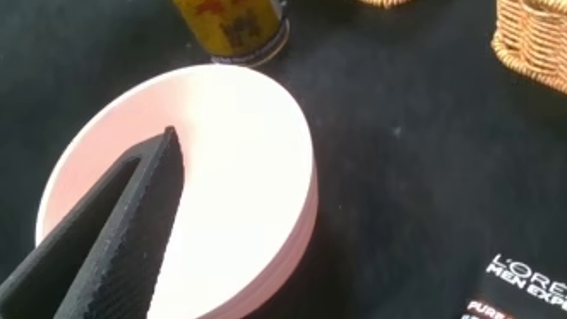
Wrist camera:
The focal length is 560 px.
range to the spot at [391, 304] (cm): 28
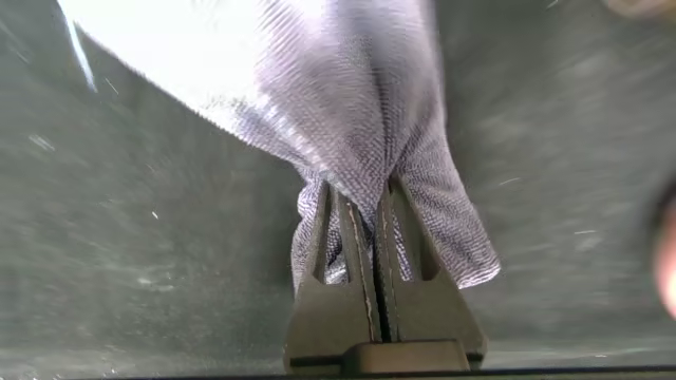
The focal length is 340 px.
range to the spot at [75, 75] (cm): 12
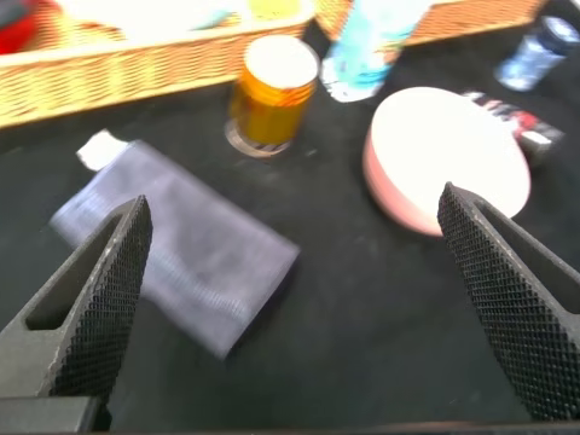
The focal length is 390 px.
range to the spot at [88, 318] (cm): 8
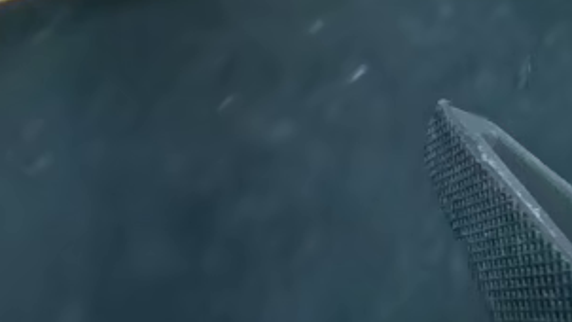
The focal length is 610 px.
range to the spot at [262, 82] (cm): 34
